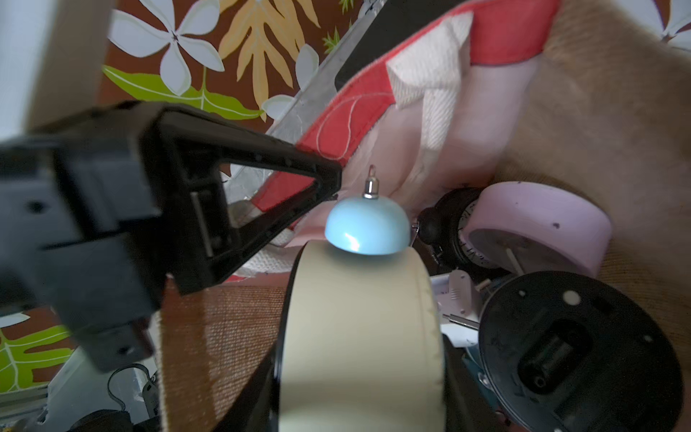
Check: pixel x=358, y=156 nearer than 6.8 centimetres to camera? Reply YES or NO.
NO

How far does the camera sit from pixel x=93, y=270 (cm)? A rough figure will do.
Close to 6 centimetres.

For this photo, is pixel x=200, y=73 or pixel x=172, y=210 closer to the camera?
It looks like pixel x=172, y=210 is nearer.

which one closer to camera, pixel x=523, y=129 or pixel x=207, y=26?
Should be pixel x=523, y=129.

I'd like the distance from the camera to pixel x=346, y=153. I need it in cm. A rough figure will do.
That's 13 centimetres.

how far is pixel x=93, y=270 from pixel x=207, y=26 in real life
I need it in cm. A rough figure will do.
It's about 45 centimetres.

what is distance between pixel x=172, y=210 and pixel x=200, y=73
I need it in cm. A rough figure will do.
Best guess: 42 centimetres.

